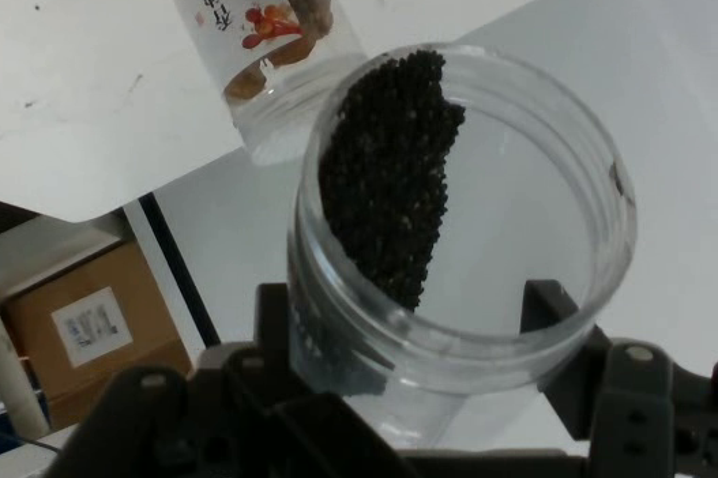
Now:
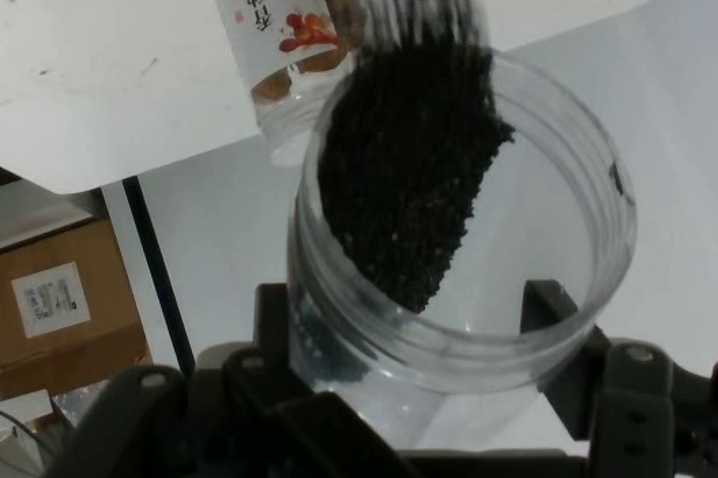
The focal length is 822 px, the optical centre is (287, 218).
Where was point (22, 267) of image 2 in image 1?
[59, 299]
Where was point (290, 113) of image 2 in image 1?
[265, 109]
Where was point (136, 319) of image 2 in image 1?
[175, 335]
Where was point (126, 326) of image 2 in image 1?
[167, 343]
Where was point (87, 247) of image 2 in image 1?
[119, 270]
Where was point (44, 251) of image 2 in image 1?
[77, 280]
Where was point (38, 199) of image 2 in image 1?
[65, 230]
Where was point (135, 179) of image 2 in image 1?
[151, 196]
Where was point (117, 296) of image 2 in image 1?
[155, 314]
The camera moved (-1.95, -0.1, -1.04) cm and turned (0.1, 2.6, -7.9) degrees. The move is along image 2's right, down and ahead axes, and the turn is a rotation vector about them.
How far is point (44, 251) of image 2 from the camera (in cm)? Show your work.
Same point in image 1: (77, 280)
Lens distortion: small
Without the rotation = (77, 280) rotated by (-0.1, -2.6, 7.9) degrees = (30, 250)
Parallax in x = 30 − 44 = -14 px
Pixels from centre = 30 − 287 = -257 px
Depth = (focal length × move right − pixels from centre × move ahead) ÷ parallax = (822 × (-1.95) − (-257) × (-1.04)) ÷ (-14) = (-1602.9 − 267.28) ÷ (-14) = -1870.18 ÷ (-14) = 133.6 cm
